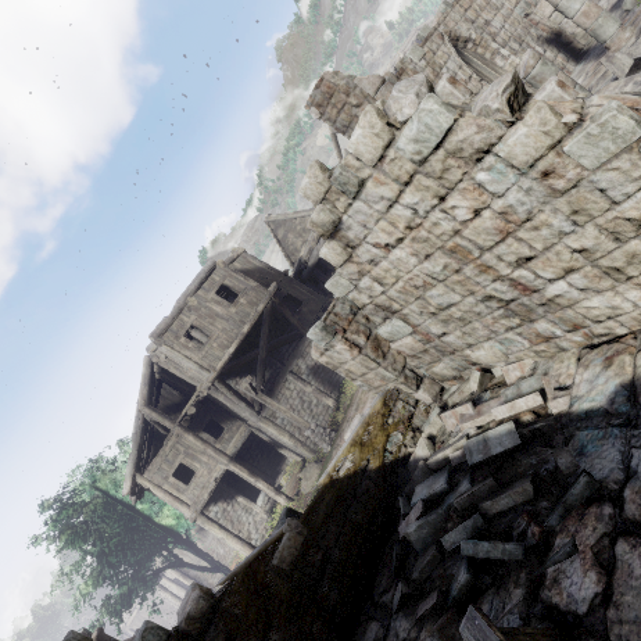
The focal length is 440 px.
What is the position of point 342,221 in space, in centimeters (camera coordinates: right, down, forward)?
(30, -138, 605)

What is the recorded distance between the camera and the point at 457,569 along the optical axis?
539cm

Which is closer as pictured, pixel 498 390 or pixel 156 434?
pixel 498 390

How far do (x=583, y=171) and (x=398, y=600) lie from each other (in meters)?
5.71

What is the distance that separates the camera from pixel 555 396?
18.6 ft

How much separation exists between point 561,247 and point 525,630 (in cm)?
358

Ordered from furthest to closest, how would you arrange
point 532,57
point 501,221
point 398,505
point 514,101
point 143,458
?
point 143,458, point 532,57, point 398,505, point 501,221, point 514,101

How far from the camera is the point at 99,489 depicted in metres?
30.6

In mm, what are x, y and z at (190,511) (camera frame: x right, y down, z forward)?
(-6040, 8899, 21704)

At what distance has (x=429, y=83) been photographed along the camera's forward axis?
171 inches

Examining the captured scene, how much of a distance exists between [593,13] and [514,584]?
13.1 m

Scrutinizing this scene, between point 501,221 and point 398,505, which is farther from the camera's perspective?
point 398,505

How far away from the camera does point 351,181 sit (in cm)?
527

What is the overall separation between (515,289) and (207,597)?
19.5 ft

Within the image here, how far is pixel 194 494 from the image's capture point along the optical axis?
22028 millimetres

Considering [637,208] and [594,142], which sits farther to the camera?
[637,208]

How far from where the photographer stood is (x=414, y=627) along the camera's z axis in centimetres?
576

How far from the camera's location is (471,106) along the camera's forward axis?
419 cm

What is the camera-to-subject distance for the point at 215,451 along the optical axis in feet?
66.7

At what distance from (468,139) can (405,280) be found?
2564 millimetres

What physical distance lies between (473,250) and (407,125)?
1.77 metres

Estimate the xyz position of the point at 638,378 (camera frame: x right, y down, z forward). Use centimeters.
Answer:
(346, 62, 466)

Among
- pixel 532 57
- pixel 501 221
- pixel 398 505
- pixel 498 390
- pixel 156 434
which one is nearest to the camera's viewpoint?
pixel 501 221
